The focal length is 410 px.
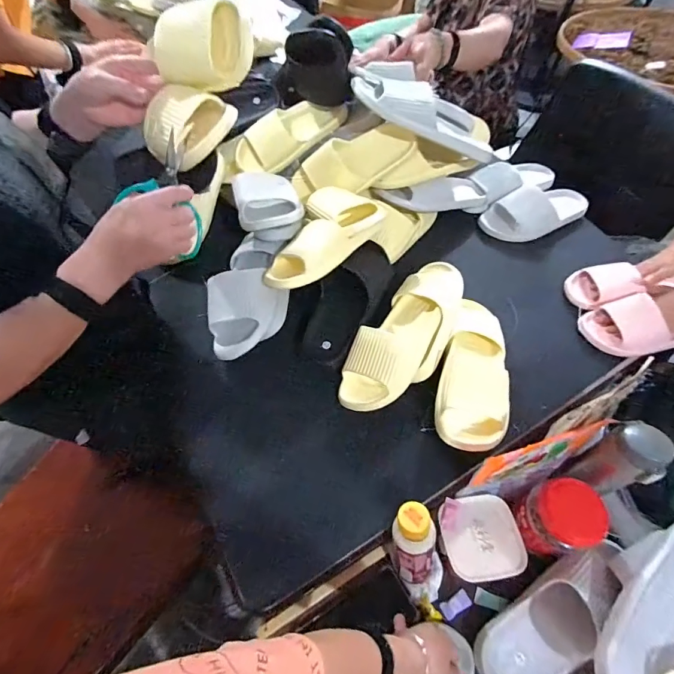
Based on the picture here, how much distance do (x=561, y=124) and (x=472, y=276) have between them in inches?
26.56

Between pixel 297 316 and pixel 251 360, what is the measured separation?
0.358 feet

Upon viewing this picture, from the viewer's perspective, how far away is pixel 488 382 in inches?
25.01

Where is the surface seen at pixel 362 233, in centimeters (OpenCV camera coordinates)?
(4.3, -17.6, 69.8)

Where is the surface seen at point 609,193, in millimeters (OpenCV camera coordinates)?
(742, -393, 1117)

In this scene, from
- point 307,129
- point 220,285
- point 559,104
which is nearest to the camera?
point 220,285

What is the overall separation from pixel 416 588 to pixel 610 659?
0.773ft

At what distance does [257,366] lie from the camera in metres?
0.701

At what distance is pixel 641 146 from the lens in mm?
1033

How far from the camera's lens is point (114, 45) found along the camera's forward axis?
1.084m

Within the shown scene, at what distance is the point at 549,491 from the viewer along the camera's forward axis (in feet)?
1.883

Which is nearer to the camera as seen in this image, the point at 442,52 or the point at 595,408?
the point at 595,408

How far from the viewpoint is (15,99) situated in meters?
1.027

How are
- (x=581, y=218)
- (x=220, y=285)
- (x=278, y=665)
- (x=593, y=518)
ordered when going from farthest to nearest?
(x=581, y=218) > (x=220, y=285) > (x=593, y=518) > (x=278, y=665)

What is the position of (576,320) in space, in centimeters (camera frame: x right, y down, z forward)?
(44.3, -3.0, 75.8)

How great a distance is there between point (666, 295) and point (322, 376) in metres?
0.627

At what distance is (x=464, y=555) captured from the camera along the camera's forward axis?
0.585m

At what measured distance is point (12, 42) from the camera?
0.937 metres

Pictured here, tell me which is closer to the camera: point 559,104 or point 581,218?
point 581,218

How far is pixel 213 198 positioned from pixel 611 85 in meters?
1.048

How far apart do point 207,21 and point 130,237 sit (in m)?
0.281

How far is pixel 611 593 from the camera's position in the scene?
53.6 centimetres

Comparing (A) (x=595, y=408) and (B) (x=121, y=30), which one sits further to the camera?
(B) (x=121, y=30)
